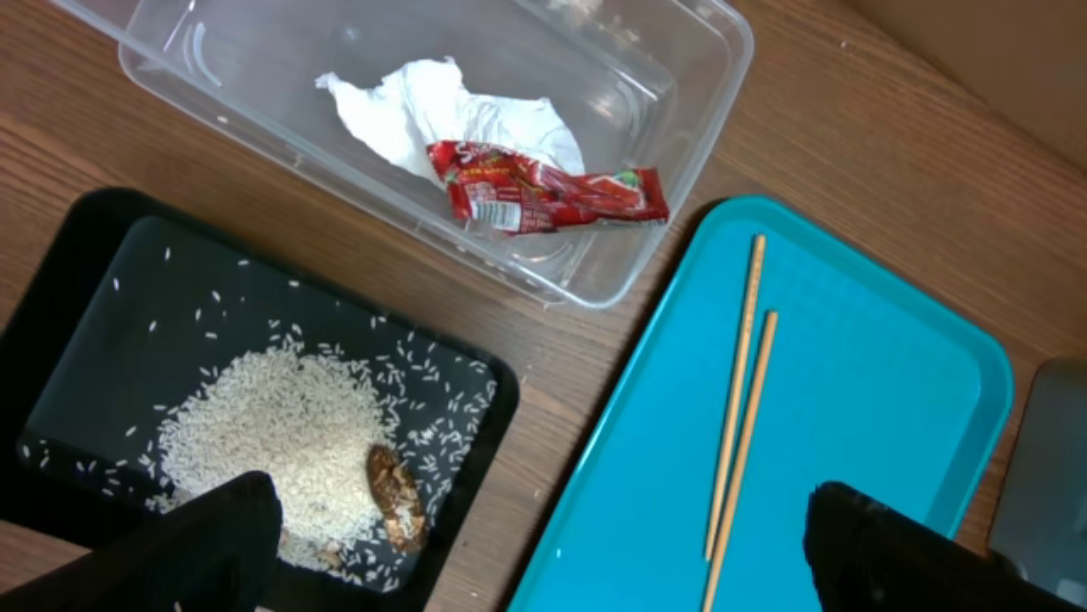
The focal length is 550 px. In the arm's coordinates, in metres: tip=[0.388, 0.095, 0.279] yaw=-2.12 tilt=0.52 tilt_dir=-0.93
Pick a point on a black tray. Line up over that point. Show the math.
Black tray: at (55, 502)
Spot straight below the gripper: (456, 365)
Error right in the image ≈ -0.233 m
Error up in the image ≈ -0.078 m
Image right, in the arm's axes = (cos(yaw), sin(yaw)) = (cos(-2.12), sin(-2.12)) = (-0.522, -0.853)
Image up, in the arm's axes = (-sin(yaw), cos(yaw)) = (0.853, -0.522)
Move = error right × image right + error up × image up = -0.233 × (-0.522, -0.853) + (-0.078) × (0.853, -0.522) = (0.055, 0.239) m
New position = tip + move = (0.388, 0.095) + (0.055, 0.239) = (0.443, 0.334) m
Length of the move = √(0.055² + 0.239²) = 0.245 m
Lined up already (within 0.02 m)? 0.245 ≥ 0.02, so no
